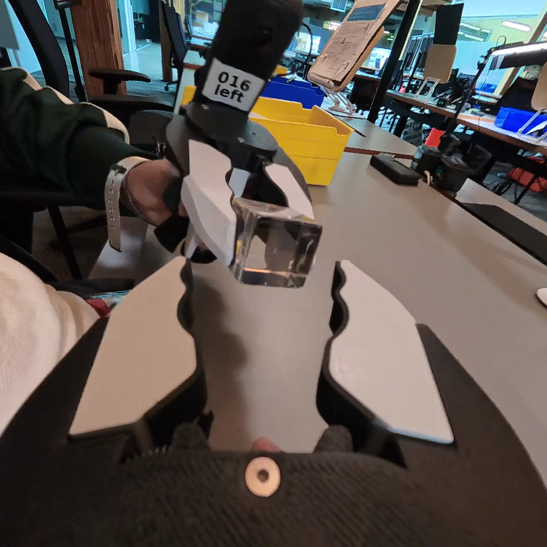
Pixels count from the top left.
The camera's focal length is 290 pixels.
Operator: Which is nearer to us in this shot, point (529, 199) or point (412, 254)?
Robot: Point (412, 254)
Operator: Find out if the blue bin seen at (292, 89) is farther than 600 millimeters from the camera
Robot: Yes
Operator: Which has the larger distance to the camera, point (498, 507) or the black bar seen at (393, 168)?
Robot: The black bar seen at (393, 168)
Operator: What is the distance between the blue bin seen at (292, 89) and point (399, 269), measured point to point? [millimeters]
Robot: 665 millimeters
